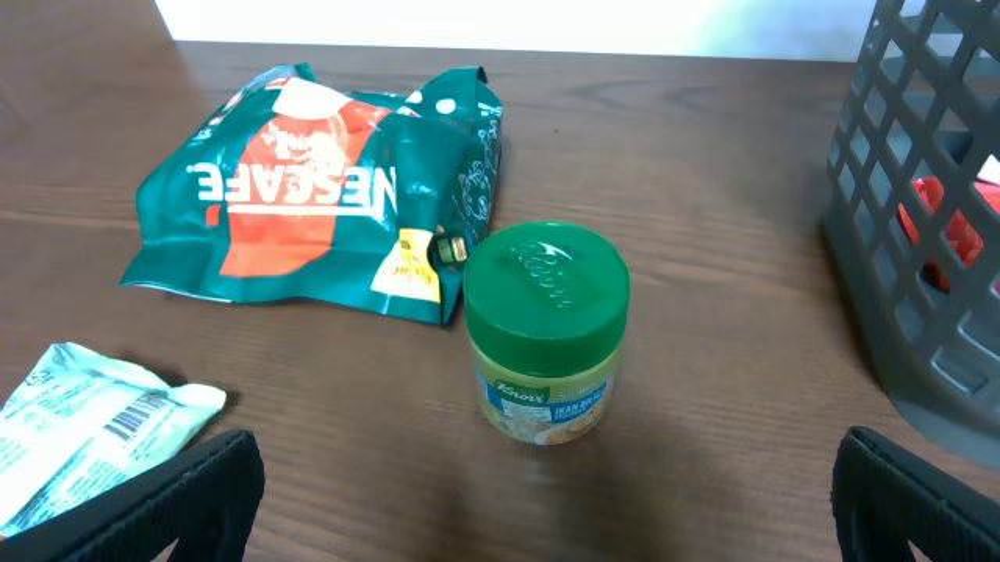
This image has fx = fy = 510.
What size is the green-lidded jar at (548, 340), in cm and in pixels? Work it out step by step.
True size ≈ 9.9 cm
Edges: (548, 222), (548, 444)
Size in the image = 444 - 222 = 222 px
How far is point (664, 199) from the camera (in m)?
0.367
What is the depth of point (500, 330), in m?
0.182
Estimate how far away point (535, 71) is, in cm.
52.9
